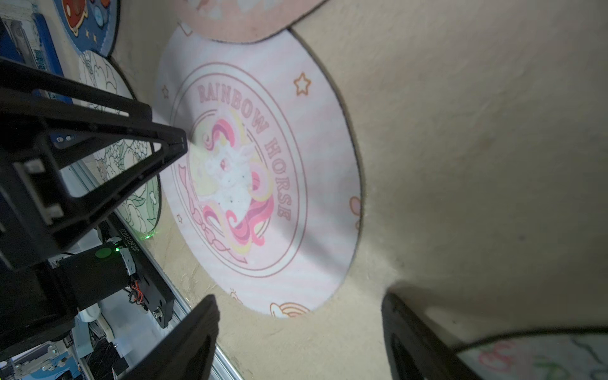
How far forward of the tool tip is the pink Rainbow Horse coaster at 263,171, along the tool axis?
About 50mm, forward only.
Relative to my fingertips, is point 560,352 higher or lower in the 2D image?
Point 560,352 is lower in the 2D image.
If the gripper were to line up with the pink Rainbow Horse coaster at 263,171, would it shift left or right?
Left, no doubt.
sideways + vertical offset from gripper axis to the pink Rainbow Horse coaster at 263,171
Shift 22mm left and 42mm up.
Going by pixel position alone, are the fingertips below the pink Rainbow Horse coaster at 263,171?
Yes.
